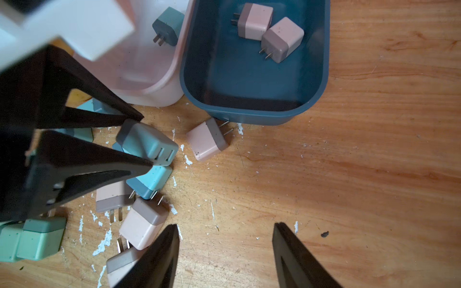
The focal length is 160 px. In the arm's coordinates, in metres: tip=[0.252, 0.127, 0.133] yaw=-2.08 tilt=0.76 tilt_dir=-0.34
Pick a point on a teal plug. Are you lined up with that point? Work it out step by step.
Teal plug: pixel (42, 233)
Spot straight below the gripper: (240, 209)
Error right in the image ≈ -0.264 m
Error up in the image ≈ -0.033 m
Image right, in the arm's axes = (cos(yaw), sin(yaw)) = (cos(-2.08), sin(-2.08)) = (-0.487, -0.873)
Image up, in the arm's axes = (-sin(yaw), cos(yaw)) = (0.873, -0.487)
Move = error right × image right + error up × image up = -0.264 × (-0.487, -0.873) + (-0.033) × (0.873, -0.487) = (0.100, 0.247) m
Target = tip + move = (0.252, 0.127) + (0.100, 0.247) = (0.352, 0.374) m
Length of the move = √(0.100² + 0.247²) = 0.266 m
Lined up (within 0.02 m)? 0.266 ≥ 0.02, so no
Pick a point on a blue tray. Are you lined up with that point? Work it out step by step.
Blue tray: pixel (245, 89)
Spot straight below the gripper: (240, 209)
Error right in the image ≈ 0.011 m
Error up in the image ≈ 0.162 m
Image right, in the arm's axes = (cos(yaw), sin(yaw)) = (cos(-2.08), sin(-2.08)) = (-0.487, -0.873)
Image up, in the arm's axes = (-sin(yaw), cos(yaw)) = (0.873, -0.487)
Move = error right × image right + error up × image up = 0.011 × (-0.487, -0.873) + 0.162 × (0.873, -0.487) = (0.136, -0.088) m
Target = tip + move = (0.252, 0.127) + (0.136, -0.088) = (0.388, 0.039) m
Length of the move = √(0.136² + (-0.088)²) = 0.162 m
Lined up (within 0.02 m)? 0.162 ≥ 0.02, so no
